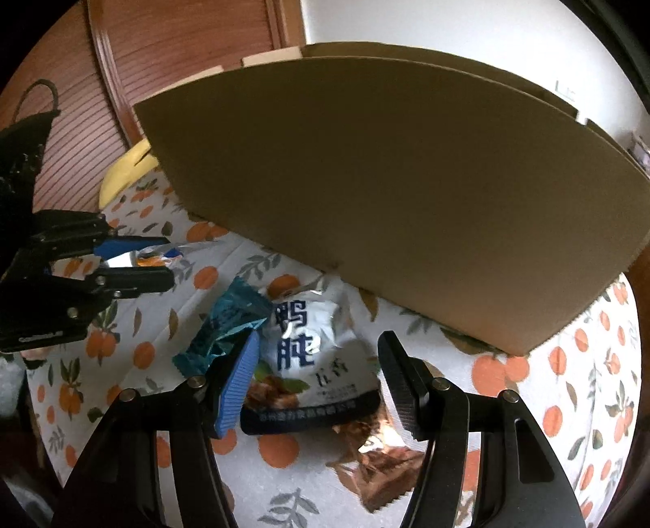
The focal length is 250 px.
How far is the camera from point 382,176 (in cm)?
7.9

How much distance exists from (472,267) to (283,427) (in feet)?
0.335

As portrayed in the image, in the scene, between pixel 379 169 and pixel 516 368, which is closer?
pixel 379 169

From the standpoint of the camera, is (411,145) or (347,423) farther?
(347,423)

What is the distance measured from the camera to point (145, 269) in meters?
0.123

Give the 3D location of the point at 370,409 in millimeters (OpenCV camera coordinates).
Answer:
(22, 59, 92)

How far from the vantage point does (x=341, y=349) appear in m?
0.116

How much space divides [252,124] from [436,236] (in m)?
0.085

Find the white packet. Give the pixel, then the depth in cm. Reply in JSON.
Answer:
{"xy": [309, 349], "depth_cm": 11.2}

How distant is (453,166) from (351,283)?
9.7cm

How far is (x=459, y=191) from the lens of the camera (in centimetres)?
6.5

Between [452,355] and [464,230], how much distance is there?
7.7 cm

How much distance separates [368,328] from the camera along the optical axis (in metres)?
0.132

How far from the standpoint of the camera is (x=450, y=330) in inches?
4.92

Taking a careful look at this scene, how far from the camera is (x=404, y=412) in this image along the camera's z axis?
0.074 metres

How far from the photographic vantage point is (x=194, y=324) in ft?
0.470

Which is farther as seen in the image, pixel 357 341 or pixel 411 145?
pixel 357 341

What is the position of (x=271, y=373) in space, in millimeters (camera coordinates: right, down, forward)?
(-22, 49, 110)
